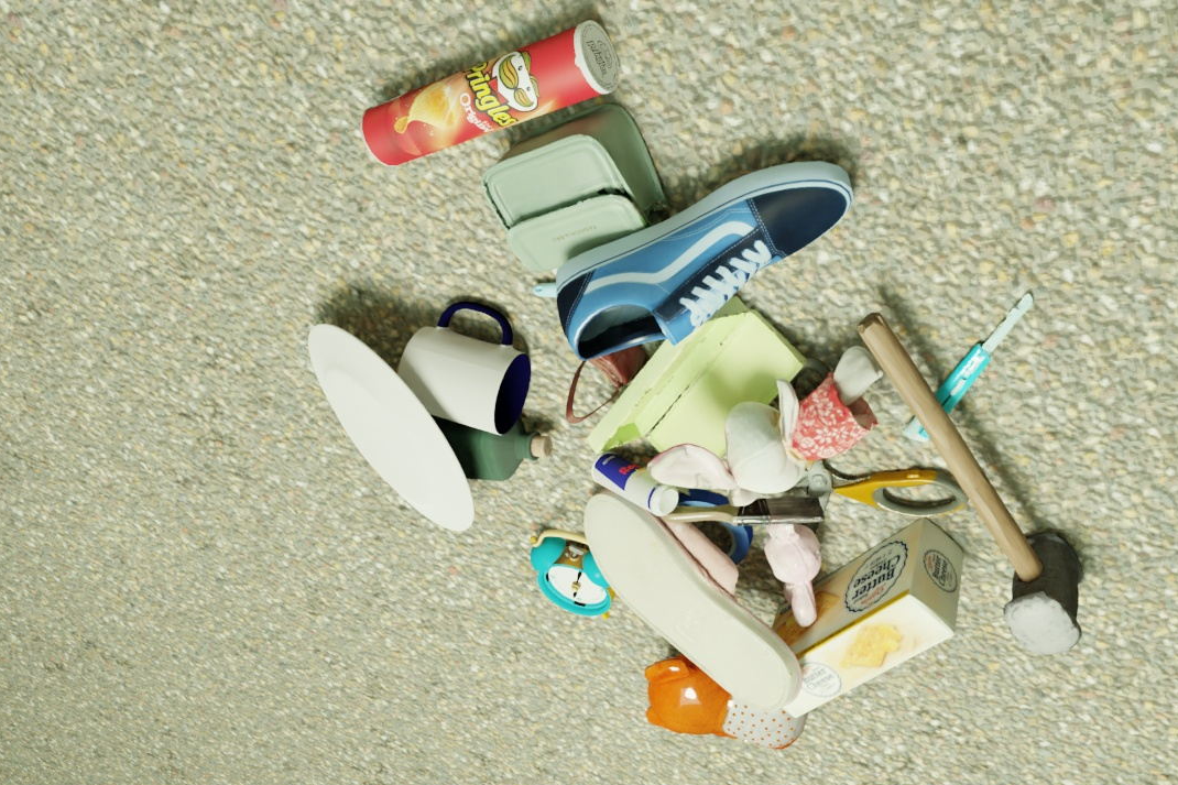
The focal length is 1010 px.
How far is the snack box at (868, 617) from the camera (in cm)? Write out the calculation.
Opposite edges: (938, 526), (791, 715)
Real span parallel to the image plane ≈ 22.2 cm
Span in pixels = sqrt((938 - 791)^2 + (715 - 526)^2) = 239 px
Distance = focal length * real span / span in pixels = 1010 * 22.2 / 239 = 93.8 cm
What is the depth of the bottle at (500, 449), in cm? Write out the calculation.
Opposite edges: (448, 442), (552, 445)
Real span parallel to the image plane ≈ 10.1 cm
Span in pixels = sqrt((552 - 448)^2 + (445 - 442)^2) = 104 px
Distance = focal length * real span / span in pixels = 1010 * 10.1 / 104 = 98.1 cm
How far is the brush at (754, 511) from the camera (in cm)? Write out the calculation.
Opposite edges: (664, 516), (823, 511)
Real span parallel to the image plane ≈ 14.4 cm
Span in pixels = sqrt((823 - 664)^2 + (516 - 511)^2) = 159 px
Distance = focal length * real span / span in pixels = 1010 * 14.4 / 159 = 91.5 cm
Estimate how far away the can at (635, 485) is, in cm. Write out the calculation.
Opposite edges: (595, 461), (677, 506)
Real span parallel to the image plane ≈ 8.8 cm
Span in pixels = sqrt((677 - 595)^2 + (506 - 461)^2) = 94 px
Distance = focal length * real span / span in pixels = 1010 * 8.8 / 94 = 94.6 cm
